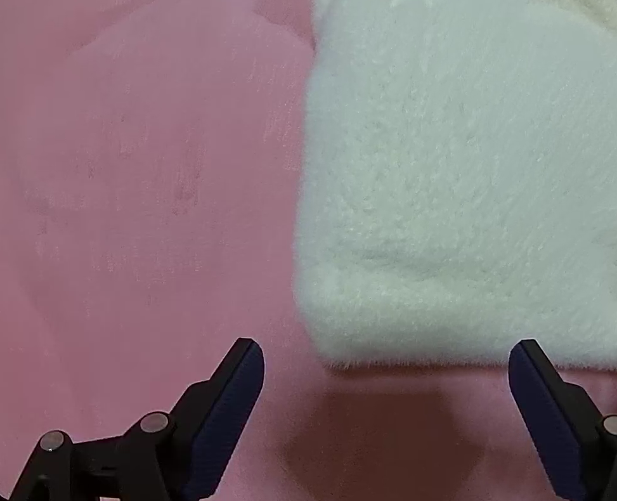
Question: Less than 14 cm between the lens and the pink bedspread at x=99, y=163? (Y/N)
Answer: N.

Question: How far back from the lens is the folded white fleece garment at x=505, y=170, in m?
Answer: It's 0.199 m away.

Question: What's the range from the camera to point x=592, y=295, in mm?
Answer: About 185 mm.

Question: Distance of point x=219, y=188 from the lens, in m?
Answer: The camera is 0.230 m from point x=219, y=188.

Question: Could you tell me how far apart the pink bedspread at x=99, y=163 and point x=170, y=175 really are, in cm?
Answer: Approximately 7.4 cm.

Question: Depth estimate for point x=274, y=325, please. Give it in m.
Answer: Point x=274, y=325 sits about 0.218 m away.

